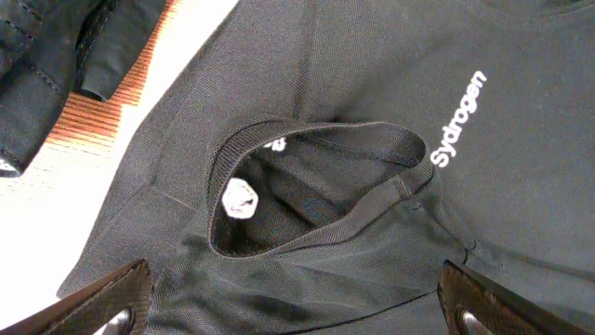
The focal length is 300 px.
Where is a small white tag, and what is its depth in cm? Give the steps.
Position in the image: (240, 196)
Endpoints: (234, 218), (245, 181)
Span in pixels = √((245 - 234)² + (218 - 181)²) = 39 px
Physical span ≈ 1.7 cm
Distance = focal length · physical span / span in pixels = 300 · 1.7 / 39 = 13.1 cm
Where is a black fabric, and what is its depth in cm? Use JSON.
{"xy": [72, 42], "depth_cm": 13.0}
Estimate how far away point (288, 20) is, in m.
0.16
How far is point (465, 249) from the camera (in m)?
0.18
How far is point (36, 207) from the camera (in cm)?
15.9
